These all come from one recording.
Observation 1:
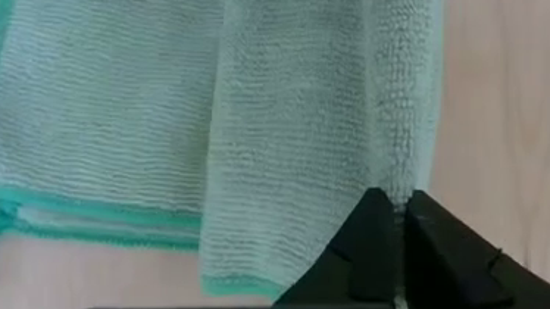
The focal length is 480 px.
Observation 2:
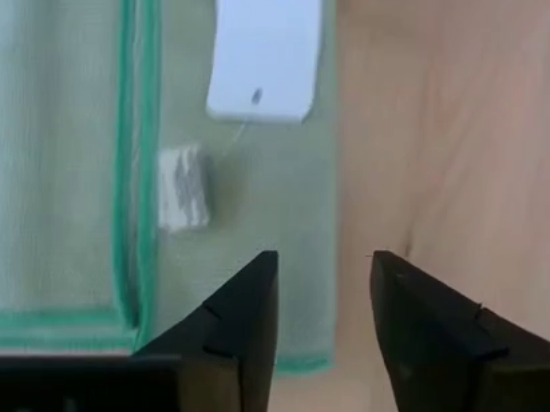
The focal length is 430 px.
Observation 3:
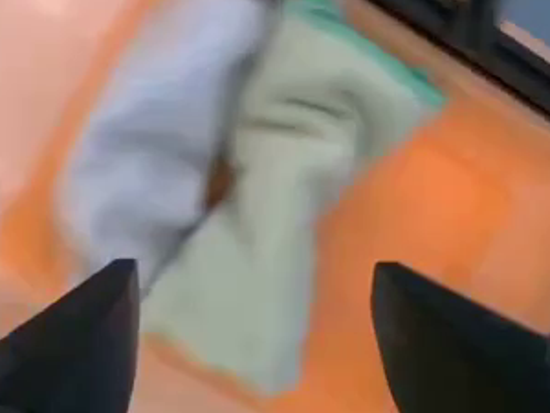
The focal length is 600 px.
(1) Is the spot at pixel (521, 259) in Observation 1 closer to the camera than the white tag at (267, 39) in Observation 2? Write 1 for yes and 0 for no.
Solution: 0
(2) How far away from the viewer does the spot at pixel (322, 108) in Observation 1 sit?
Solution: 14.9 cm.
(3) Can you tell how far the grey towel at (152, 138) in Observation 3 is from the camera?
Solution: 26.6 cm.
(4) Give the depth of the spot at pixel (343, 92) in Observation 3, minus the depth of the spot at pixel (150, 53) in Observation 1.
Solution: 9.9 cm.
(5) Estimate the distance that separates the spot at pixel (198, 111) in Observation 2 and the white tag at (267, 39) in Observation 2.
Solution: 3.5 cm.
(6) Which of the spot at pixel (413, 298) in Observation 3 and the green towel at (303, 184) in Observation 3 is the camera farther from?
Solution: The green towel at (303, 184) in Observation 3.
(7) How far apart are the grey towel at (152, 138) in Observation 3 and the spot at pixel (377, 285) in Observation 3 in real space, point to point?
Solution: 17.9 cm.
